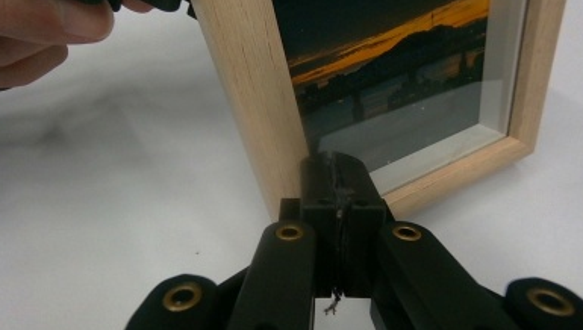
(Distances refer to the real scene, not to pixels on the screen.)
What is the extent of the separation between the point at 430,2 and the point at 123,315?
0.162 metres

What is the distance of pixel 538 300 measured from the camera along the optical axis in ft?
0.175

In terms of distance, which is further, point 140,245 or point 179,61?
point 179,61

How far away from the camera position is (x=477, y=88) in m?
0.131

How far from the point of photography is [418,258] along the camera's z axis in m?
0.062

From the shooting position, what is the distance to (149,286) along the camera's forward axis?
13.6 centimetres

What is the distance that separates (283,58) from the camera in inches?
3.79

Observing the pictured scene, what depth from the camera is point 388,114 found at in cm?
12.2

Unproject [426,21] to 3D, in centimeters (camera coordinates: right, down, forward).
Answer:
(4.6, -4.9, 11.2)

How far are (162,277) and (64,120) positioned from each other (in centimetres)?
12.5

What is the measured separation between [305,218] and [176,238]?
92 millimetres

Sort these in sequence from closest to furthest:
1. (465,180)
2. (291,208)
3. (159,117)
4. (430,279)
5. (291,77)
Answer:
(430,279) < (291,208) < (291,77) < (465,180) < (159,117)

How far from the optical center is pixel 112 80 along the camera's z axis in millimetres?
215

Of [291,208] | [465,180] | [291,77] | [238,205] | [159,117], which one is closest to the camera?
[291,208]

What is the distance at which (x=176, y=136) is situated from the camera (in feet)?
0.600

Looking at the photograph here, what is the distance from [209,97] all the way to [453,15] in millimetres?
136

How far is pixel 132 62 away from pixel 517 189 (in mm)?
239

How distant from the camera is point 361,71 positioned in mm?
111

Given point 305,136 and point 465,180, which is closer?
point 305,136

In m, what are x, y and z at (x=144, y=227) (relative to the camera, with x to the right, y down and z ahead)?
(-0.068, 0.029, 0.152)

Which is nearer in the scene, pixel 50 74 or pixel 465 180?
pixel 465 180

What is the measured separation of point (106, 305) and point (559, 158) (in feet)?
0.705

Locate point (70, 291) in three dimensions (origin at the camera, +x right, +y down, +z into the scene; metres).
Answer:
(-0.092, 0.053, 0.137)
